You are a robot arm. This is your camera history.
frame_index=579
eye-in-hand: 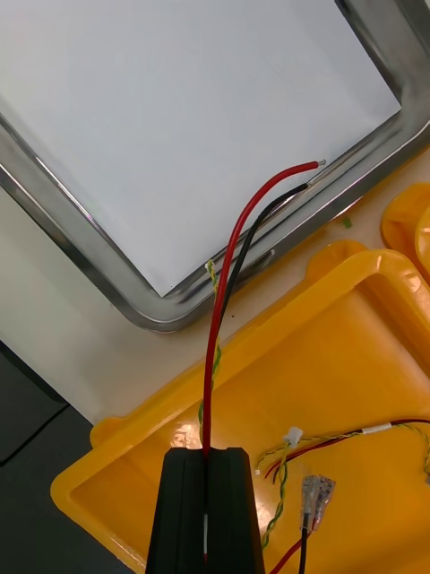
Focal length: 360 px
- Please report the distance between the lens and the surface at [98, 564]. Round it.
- 72 centimeters.
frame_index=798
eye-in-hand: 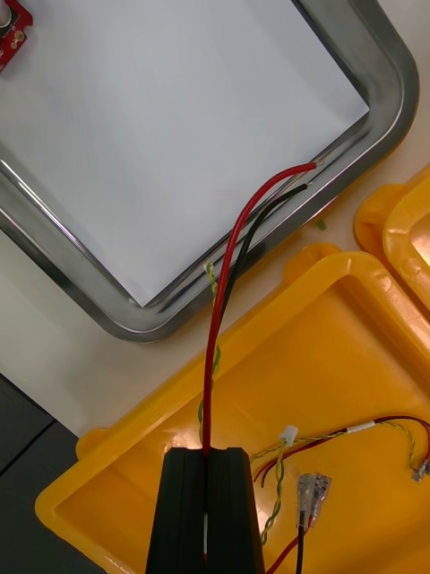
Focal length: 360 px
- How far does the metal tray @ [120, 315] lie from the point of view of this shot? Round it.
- 26 centimeters.
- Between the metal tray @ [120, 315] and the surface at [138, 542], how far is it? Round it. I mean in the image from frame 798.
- 20 centimeters.
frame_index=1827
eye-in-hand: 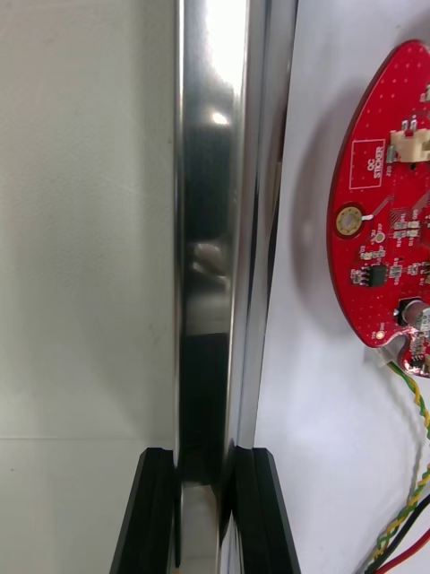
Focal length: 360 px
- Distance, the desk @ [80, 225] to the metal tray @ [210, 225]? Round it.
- 4 centimeters.
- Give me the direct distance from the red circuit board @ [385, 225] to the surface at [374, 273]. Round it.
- 1 centimeter.
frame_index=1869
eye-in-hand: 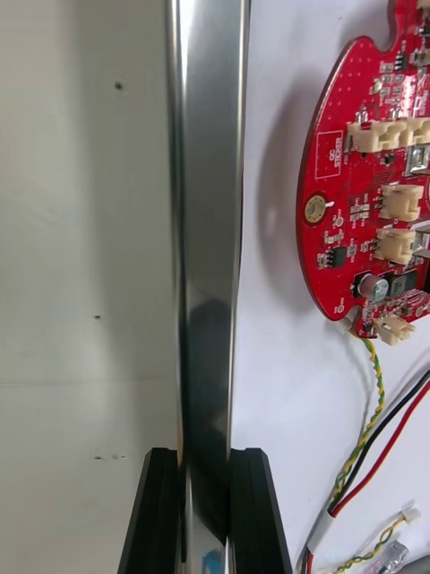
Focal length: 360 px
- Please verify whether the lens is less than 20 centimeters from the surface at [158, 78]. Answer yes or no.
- Yes.
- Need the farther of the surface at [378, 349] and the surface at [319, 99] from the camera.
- The surface at [378, 349].
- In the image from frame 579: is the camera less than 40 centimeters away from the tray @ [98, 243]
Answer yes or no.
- Yes.
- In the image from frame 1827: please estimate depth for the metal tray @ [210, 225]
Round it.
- 6 centimeters.
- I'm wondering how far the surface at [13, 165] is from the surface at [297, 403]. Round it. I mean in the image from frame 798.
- 29 centimeters.
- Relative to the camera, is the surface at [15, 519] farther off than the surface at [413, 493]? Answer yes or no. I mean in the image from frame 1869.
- No.
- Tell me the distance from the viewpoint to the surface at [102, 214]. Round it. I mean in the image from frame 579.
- 26 centimeters.
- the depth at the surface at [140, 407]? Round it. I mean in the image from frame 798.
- 25 centimeters.
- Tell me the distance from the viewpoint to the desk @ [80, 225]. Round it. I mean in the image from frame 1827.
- 9 centimeters.
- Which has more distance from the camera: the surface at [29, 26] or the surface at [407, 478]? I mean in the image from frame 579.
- The surface at [407, 478].
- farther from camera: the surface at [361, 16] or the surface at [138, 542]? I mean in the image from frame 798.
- The surface at [138, 542].
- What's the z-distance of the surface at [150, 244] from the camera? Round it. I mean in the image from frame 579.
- 27 centimeters.
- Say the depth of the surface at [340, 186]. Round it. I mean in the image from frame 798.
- 22 centimeters.
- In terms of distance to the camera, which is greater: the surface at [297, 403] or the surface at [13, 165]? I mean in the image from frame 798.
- The surface at [297, 403].
